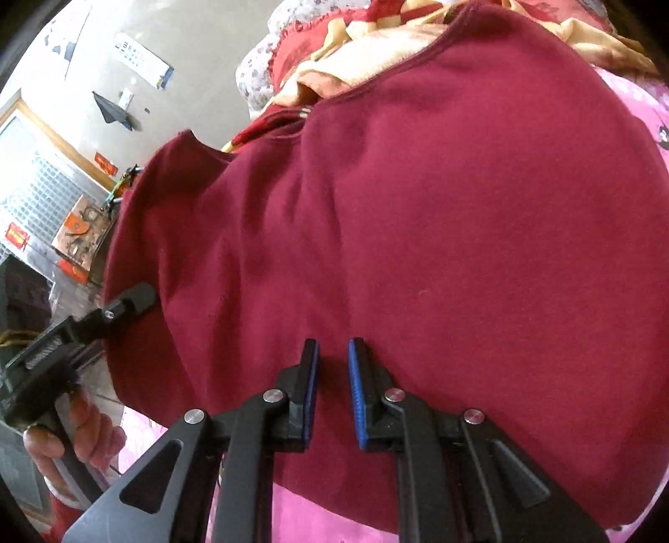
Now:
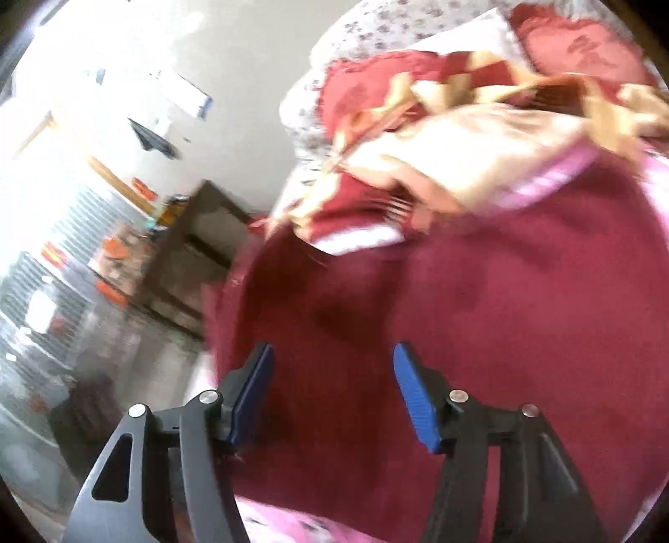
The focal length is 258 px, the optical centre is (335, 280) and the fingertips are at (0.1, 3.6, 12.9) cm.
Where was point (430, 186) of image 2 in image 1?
[328, 82]
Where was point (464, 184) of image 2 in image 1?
[358, 74]
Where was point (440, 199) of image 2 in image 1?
[334, 89]
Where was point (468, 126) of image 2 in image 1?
[377, 36]
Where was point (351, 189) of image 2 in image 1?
[270, 112]
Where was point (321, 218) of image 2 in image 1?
[242, 140]
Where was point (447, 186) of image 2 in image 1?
[343, 79]
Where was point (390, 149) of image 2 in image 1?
[303, 67]
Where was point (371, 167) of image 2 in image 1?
[292, 91]
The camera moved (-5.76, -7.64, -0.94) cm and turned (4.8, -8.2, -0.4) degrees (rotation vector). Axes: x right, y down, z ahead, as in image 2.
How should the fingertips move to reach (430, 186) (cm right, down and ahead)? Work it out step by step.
Same point in image 1: (328, 82)
Lens distortion: too large to triangulate
Estimated depth ≈ 18.9 cm
Right of the camera ≈ 7.7 cm
Down from the camera ≈ -7.7 cm
Offset = (right, down, depth) - fingertips = (7.7, -7.7, 18.9) - (0.1, 3.6, 12.9) = (7.6, -11.3, 6.0) cm
Would closing now pinch that exact spot? no
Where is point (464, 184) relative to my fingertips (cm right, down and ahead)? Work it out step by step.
Same point in image 1: (358, 74)
Lens distortion: too large to triangulate
Estimated depth ≈ 17.4 cm
Right of the camera ≈ 10.2 cm
Down from the camera ≈ -7.5 cm
Offset = (right, down, depth) - fingertips = (10.2, -7.5, 17.4) - (0.1, 3.6, 12.9) = (10.1, -11.1, 4.5) cm
Would closing now pinch that exact spot? no
